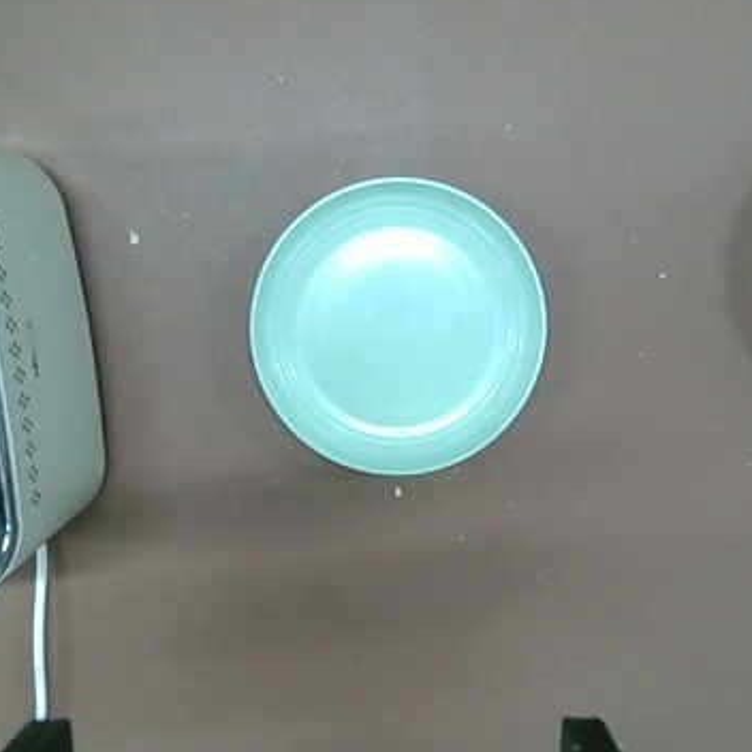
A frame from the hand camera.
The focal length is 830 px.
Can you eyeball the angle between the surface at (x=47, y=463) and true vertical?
1 deg
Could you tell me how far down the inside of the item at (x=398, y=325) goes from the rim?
0.6 inches
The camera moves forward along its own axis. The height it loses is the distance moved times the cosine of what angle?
7 deg
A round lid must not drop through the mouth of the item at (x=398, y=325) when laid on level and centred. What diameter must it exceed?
7.0 inches
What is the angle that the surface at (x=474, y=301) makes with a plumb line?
82 deg
